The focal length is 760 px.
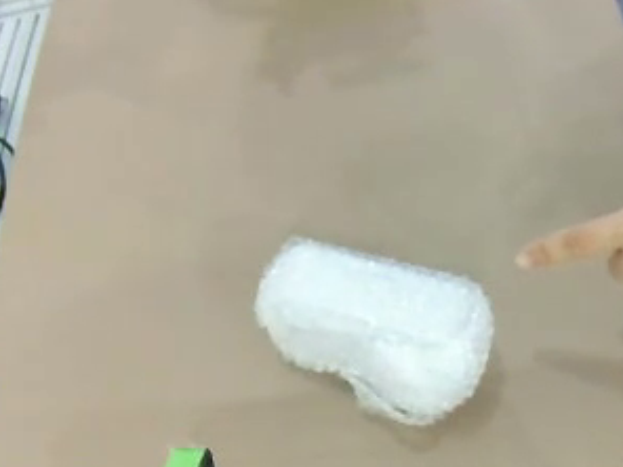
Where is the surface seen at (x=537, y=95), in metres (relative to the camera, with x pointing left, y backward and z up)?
(-0.197, -0.649, 0.122)

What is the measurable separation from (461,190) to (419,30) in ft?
0.622

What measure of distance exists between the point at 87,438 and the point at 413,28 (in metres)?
0.467

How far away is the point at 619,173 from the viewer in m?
0.595

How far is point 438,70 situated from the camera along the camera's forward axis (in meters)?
0.680

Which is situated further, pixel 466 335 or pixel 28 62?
pixel 28 62

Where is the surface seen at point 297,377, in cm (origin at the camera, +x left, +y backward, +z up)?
(1.1, -54.8, -10.4)

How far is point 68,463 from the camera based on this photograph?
0.539m

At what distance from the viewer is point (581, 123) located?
2.053 feet

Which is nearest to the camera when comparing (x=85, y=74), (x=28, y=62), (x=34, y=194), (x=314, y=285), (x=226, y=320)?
(x=314, y=285)

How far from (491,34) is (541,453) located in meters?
0.395

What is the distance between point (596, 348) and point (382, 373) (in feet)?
0.564

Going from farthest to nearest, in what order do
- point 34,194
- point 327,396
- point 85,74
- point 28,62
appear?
1. point 28,62
2. point 85,74
3. point 34,194
4. point 327,396

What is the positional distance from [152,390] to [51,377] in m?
0.089

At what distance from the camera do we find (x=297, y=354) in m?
0.505

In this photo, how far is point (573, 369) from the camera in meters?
0.517

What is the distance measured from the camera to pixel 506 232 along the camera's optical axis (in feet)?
1.912

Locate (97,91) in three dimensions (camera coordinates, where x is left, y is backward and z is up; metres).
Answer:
(0.213, -0.734, 0.139)

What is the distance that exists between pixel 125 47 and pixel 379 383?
0.468m

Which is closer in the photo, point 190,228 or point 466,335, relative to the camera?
point 466,335

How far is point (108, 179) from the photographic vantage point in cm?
67.1

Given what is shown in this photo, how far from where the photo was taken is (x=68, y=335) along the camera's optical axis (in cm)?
59.6

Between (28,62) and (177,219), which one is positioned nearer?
(177,219)
